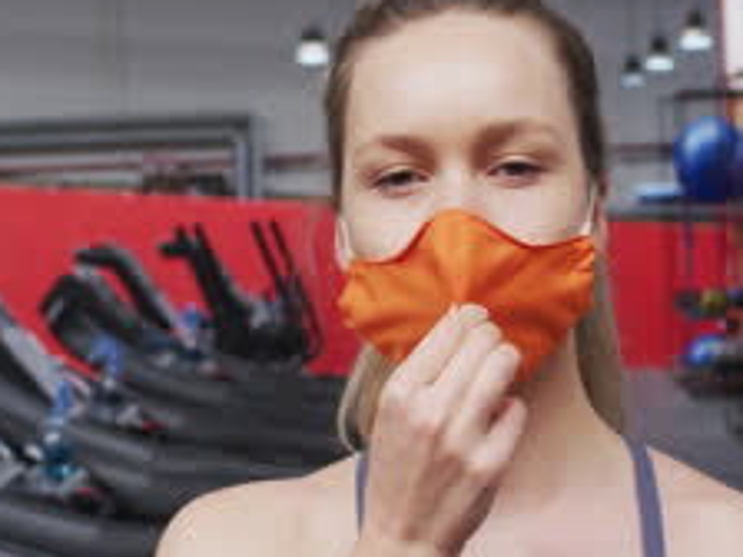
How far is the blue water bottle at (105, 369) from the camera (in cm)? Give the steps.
Edges: (105, 334), (105, 403)
Physical span ≈ 25.3 cm
Apparent span = 403 - 334 = 69 px
Focal length ≈ 1350 px
Distance = focal length * physical span / apparent span = 1350 * 25.3 / 69 = 495.0 cm
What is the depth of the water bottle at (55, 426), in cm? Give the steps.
Edges: (61, 381), (62, 483)
Physical span ≈ 27.2 cm
Apparent span = sqrt((62 - 61)^2 + (483 - 381)^2) = 102 px
Distance = focal length * physical span / apparent span = 1350 * 27.2 / 102 = 360.0 cm
